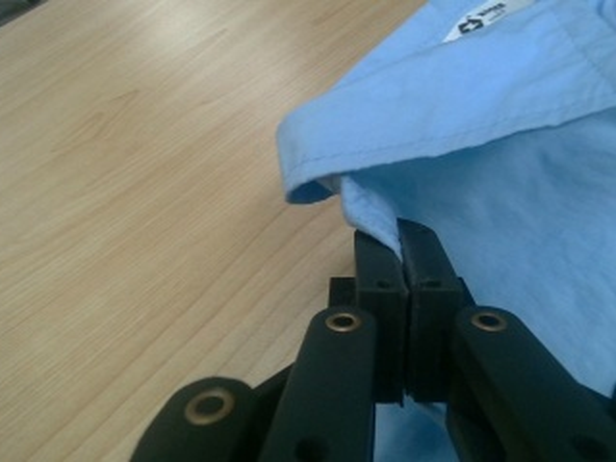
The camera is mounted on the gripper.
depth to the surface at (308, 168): 10.5 centimeters.
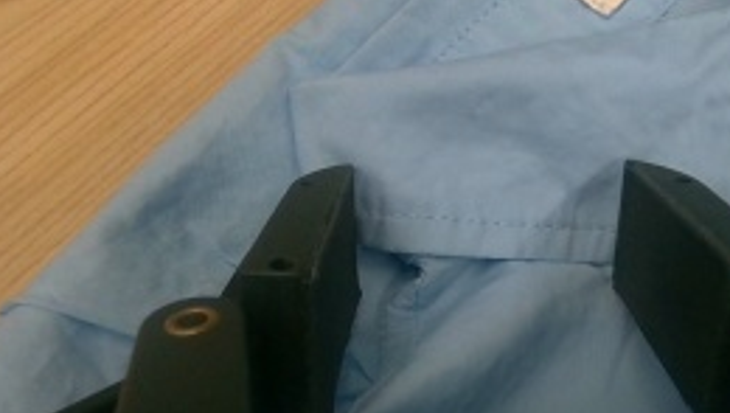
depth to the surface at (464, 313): 9.1 centimeters.
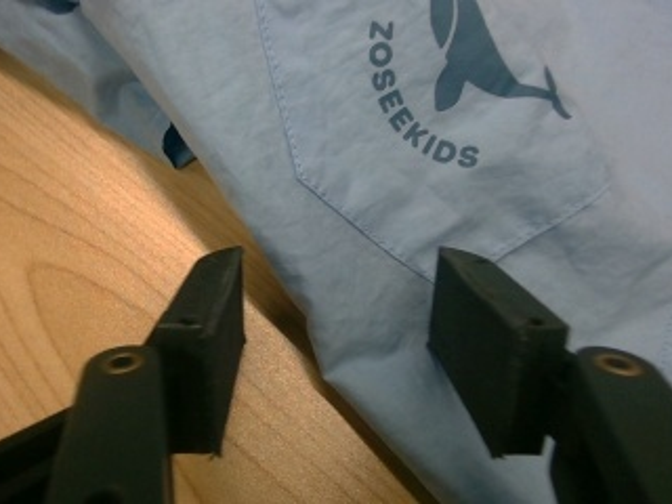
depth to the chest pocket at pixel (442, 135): 12.4 centimeters.
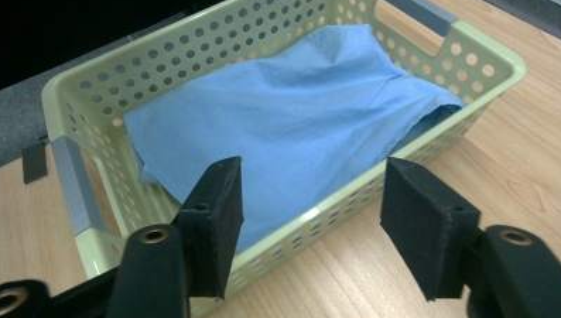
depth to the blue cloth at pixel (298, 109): 26.5 centimeters.
